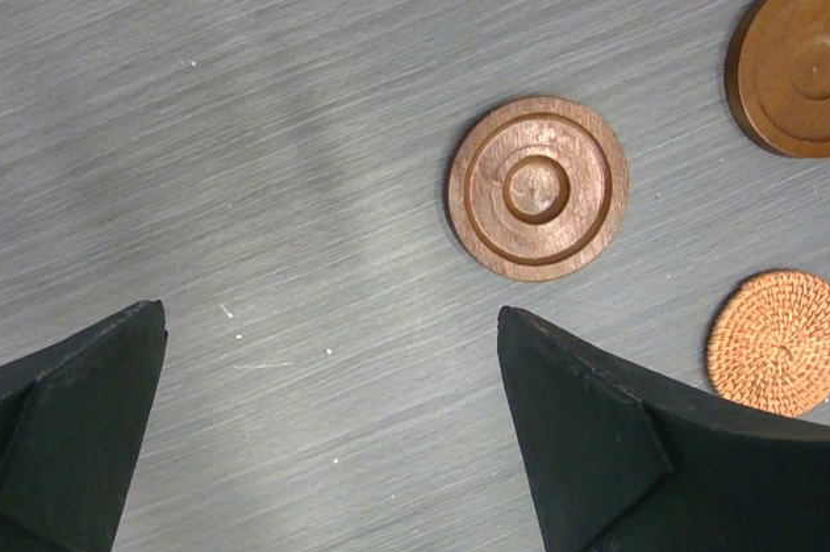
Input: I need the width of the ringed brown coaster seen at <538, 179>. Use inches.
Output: Approximately 4.3 in
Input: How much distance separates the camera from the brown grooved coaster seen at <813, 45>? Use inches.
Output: Approximately 13.1 in
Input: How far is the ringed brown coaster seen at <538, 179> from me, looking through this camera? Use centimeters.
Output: Approximately 33.6 cm
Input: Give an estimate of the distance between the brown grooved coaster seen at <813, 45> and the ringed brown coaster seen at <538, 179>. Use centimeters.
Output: Approximately 18.2 cm
